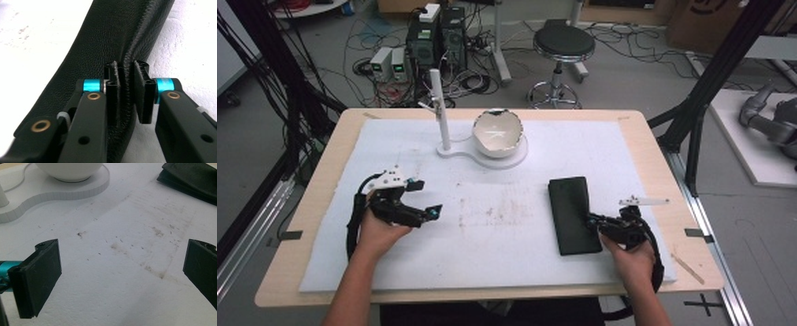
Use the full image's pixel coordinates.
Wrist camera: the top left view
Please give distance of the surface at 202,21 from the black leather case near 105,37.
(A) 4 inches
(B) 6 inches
A
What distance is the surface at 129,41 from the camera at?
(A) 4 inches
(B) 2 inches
A
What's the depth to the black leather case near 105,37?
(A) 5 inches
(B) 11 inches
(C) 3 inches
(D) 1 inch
A
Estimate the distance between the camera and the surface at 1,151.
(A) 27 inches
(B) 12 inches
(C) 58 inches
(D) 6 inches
D
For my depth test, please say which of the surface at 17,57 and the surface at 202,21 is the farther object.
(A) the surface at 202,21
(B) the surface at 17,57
B
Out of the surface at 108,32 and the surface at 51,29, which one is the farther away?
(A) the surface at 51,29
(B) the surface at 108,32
A
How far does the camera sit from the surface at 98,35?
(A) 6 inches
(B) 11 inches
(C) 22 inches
A
